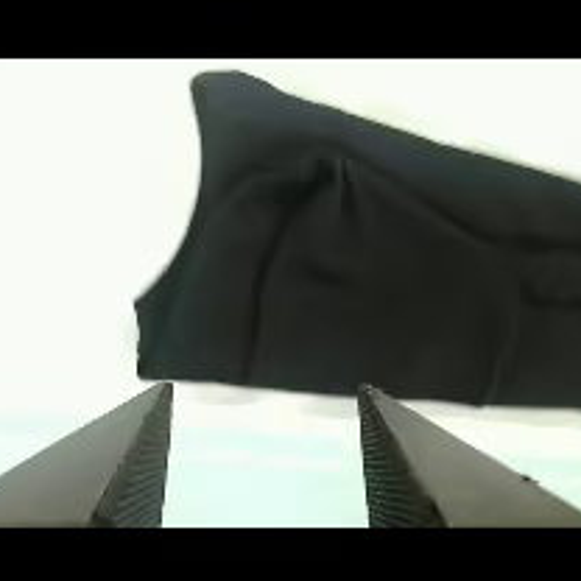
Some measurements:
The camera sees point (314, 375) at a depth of 0.437 metres.
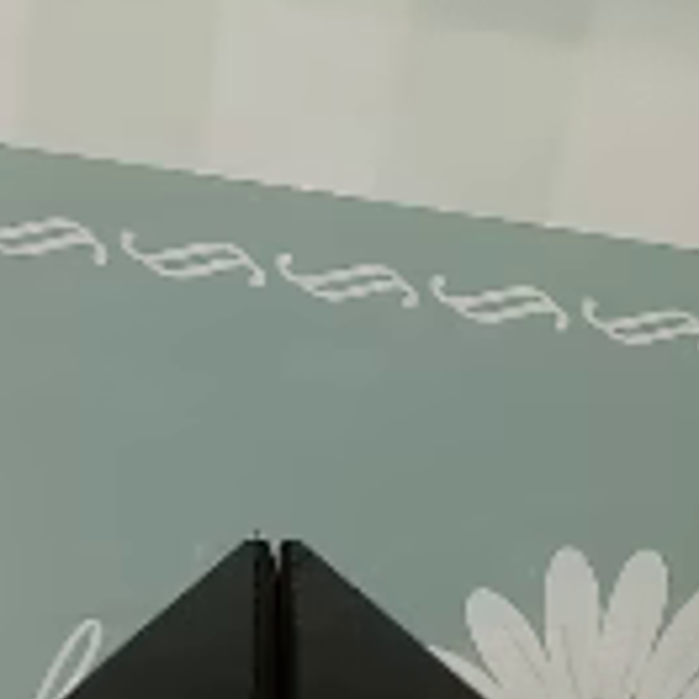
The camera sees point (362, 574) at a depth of 0.300 metres.
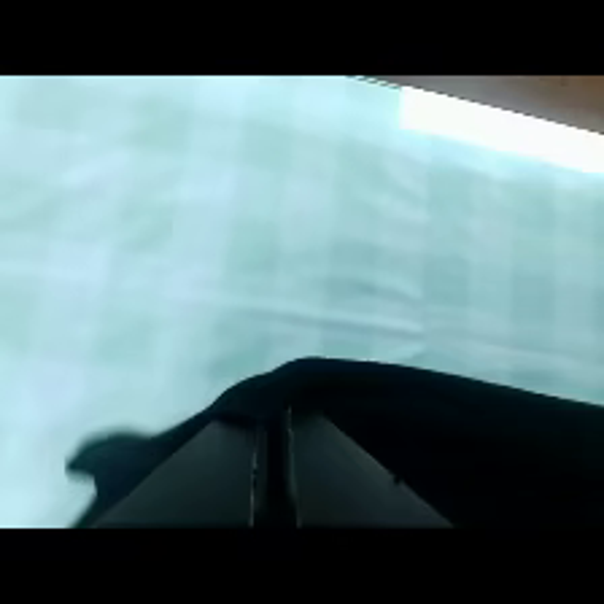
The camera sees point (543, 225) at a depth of 0.537 metres.
